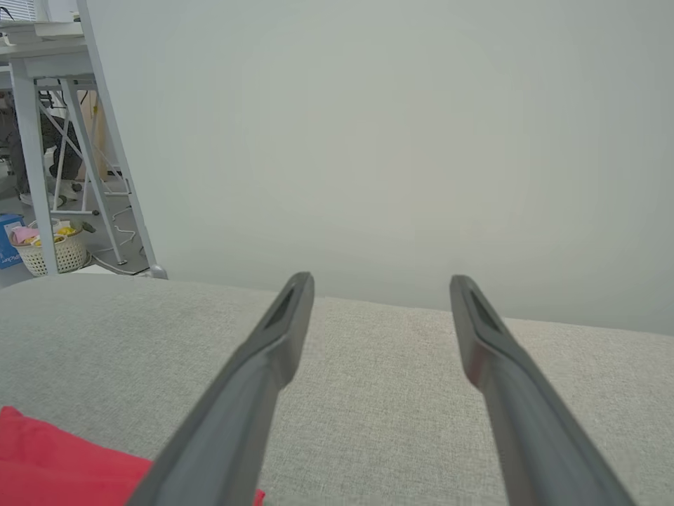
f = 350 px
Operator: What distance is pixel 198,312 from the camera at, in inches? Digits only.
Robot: 17.7
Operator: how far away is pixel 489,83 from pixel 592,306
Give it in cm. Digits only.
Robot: 36.0
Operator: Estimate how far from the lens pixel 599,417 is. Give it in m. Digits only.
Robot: 0.260
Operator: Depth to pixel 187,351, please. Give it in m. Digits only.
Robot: 0.378
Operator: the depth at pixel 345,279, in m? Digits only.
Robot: 0.618
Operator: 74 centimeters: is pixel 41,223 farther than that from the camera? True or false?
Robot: true
